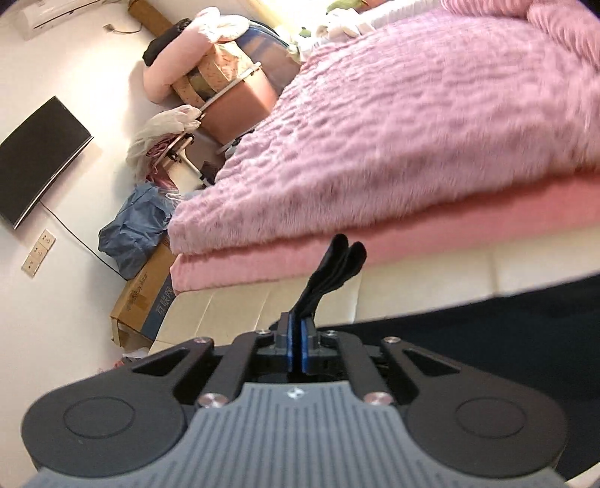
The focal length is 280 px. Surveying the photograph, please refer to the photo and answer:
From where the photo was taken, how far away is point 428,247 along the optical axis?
380 mm

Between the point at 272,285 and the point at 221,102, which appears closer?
the point at 272,285

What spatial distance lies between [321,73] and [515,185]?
123.4 centimetres

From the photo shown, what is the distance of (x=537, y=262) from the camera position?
258mm

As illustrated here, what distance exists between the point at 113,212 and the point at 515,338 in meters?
1.75

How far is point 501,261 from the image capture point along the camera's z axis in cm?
29.5

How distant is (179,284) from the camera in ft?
2.60

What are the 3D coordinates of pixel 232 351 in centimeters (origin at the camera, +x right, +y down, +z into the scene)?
(-2.1, 3.1, 8.2)

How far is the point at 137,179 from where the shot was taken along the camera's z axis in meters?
1.41

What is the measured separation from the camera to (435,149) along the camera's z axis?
34.5 cm

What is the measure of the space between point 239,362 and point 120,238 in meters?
1.40

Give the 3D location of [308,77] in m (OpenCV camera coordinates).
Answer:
(0.054, -0.962, 1.314)

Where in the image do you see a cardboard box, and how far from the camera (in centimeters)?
[150, 300], 127.8 centimeters

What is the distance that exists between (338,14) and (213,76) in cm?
103.3

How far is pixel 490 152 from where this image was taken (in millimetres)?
299

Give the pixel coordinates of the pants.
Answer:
[334,270]

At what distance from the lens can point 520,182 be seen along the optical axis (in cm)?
29.8

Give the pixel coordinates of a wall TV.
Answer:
(38, 158)

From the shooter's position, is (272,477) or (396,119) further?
(396,119)

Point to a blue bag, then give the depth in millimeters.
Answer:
(135, 233), 1239 millimeters

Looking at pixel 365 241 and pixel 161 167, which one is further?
pixel 161 167
